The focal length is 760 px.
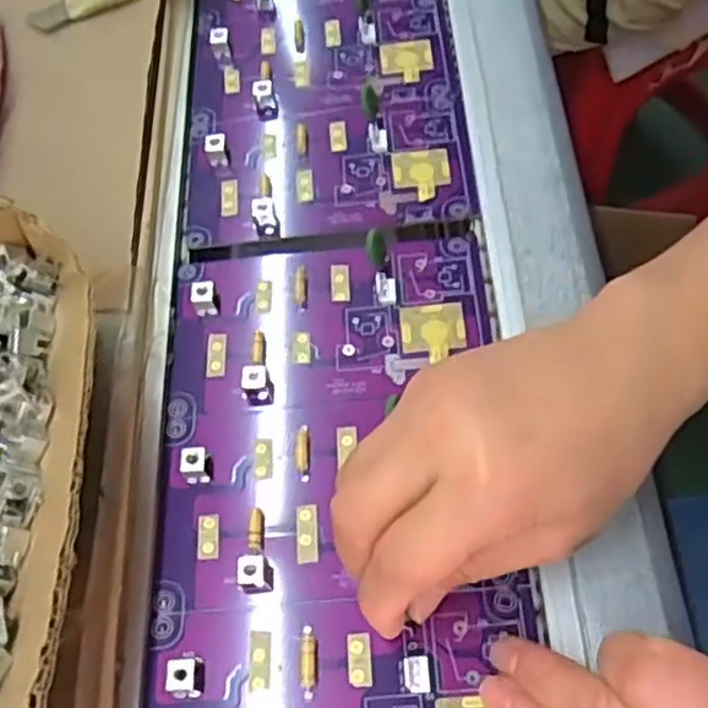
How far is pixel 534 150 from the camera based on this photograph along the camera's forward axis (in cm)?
36.7

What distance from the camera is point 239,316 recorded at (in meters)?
0.354

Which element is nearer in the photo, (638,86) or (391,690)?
(391,690)

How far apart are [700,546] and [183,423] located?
1.072 feet

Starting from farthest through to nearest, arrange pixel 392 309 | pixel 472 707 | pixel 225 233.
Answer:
pixel 225 233
pixel 392 309
pixel 472 707

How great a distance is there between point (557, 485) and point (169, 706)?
16.0cm

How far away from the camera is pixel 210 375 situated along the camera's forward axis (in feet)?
1.111

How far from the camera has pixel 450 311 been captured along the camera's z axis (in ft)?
1.121

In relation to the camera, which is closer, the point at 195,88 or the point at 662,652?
the point at 662,652

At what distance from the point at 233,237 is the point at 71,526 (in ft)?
0.588

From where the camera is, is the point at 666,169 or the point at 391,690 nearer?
the point at 391,690

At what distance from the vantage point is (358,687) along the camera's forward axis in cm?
26.2

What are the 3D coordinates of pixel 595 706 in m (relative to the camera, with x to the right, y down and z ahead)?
(0.072, 0.105, 0.216)

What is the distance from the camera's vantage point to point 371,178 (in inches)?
15.25

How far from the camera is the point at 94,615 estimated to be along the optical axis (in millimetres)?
274

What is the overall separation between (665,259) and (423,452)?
0.126m

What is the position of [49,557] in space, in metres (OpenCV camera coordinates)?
(-0.097, 0.066, 0.242)

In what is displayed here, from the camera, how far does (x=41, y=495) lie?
0.263 meters

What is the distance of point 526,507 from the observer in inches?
8.75

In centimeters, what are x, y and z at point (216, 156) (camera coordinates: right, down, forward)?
(-7.1, -10.1, 40.5)

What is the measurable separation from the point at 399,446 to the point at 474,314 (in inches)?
4.75

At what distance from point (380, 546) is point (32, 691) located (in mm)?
110

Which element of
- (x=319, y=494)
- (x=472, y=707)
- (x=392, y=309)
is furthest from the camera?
(x=392, y=309)
